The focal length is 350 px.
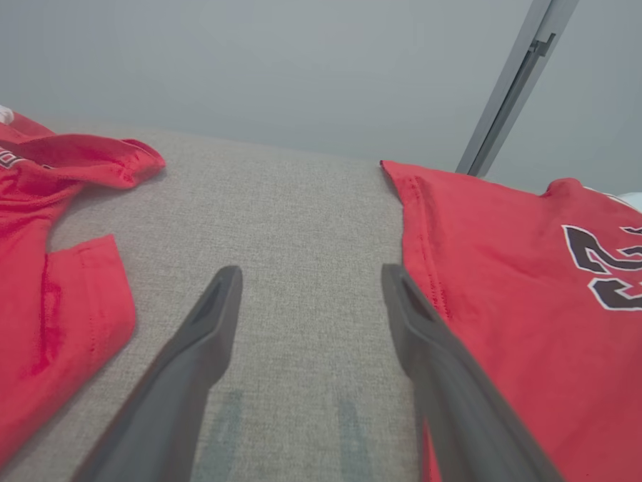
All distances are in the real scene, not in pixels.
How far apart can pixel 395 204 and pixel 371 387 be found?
16.2cm

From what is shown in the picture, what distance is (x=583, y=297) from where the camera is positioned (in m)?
0.221

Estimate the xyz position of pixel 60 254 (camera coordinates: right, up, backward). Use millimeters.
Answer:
(-129, -7, -172)

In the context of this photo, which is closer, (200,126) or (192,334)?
(192,334)

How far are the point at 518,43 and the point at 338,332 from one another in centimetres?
58.9

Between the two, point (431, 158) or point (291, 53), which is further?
point (431, 158)

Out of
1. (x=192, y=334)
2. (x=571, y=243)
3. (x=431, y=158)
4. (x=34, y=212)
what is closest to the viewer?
(x=192, y=334)

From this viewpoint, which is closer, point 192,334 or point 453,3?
point 192,334

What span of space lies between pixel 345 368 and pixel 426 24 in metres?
0.537

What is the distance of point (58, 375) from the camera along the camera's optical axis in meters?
0.125

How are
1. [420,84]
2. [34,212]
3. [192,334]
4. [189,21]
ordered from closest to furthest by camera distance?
[192,334], [34,212], [189,21], [420,84]

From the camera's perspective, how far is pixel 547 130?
24.94 inches

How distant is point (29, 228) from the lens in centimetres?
17.8

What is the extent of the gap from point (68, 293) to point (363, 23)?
1.714 ft

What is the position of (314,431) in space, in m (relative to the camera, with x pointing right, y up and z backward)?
(-0.003, -0.074, -0.140)

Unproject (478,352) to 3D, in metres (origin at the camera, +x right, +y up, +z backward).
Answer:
(0.072, -0.051, -0.164)

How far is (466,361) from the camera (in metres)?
0.071

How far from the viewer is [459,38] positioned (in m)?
0.527

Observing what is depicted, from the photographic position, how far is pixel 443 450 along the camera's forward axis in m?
0.067

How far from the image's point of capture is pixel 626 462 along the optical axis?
142 millimetres

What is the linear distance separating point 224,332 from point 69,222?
177 mm

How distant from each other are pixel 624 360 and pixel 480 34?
20.33 inches

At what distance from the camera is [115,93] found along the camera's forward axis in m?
0.544
